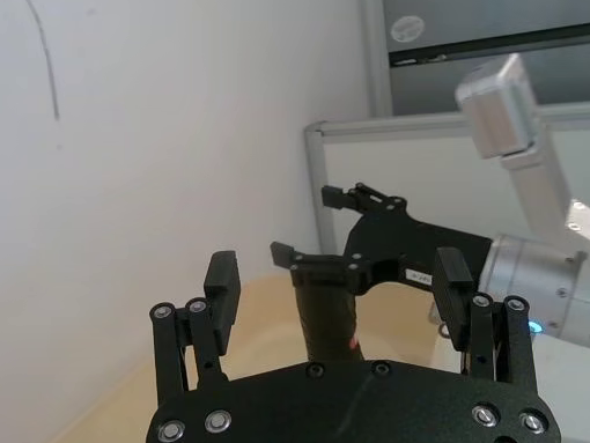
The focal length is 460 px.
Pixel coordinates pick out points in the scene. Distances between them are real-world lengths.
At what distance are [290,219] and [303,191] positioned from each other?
2.37 inches

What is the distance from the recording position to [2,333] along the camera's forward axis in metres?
0.371

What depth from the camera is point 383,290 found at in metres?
0.503

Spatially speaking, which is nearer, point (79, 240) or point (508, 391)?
point (508, 391)

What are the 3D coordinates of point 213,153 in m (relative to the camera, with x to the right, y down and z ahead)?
(-0.098, -0.083, 0.559)

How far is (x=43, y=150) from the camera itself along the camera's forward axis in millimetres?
371

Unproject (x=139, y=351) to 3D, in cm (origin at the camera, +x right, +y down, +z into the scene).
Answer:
(-16.8, 14.1, 50.2)

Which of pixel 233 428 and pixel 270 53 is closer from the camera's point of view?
pixel 233 428

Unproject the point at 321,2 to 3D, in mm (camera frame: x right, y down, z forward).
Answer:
(46, -381, 791)

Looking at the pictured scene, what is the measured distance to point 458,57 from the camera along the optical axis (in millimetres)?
1033

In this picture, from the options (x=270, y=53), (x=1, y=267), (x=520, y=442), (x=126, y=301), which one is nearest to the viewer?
(x=520, y=442)

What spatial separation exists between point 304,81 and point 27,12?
0.471 m

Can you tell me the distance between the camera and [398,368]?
0.119 metres

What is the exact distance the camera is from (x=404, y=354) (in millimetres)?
494

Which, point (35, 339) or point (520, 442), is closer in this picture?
point (520, 442)

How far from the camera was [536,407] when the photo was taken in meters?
0.106

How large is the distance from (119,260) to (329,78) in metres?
0.547

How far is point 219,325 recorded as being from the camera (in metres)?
0.158

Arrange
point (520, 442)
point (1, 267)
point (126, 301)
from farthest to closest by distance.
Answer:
point (126, 301), point (1, 267), point (520, 442)

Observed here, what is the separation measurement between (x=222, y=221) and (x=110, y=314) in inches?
7.23

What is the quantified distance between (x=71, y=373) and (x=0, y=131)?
22.6 centimetres

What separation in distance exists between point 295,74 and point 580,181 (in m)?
0.470

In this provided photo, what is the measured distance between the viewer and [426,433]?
0.103 meters
